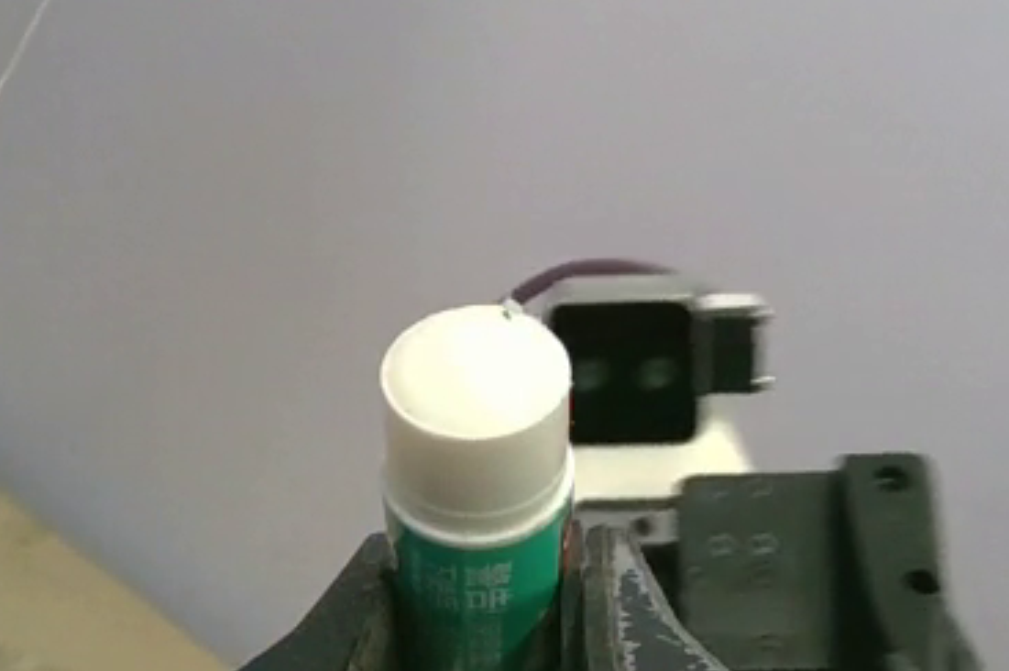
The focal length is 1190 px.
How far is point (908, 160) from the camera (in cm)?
70.6
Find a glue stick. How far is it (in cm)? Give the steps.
Location: (477, 364)
Endpoints: (397, 569), (562, 564)
Size in pixels = √((562 − 397)² + (569 − 564)²) = 165 px
True size ≈ 1.6 cm
Depth = focal length × true size ÷ size in pixels = 1190 × 1.6 ÷ 165 = 11.5 cm
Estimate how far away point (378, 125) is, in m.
0.761
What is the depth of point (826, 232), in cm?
72.6
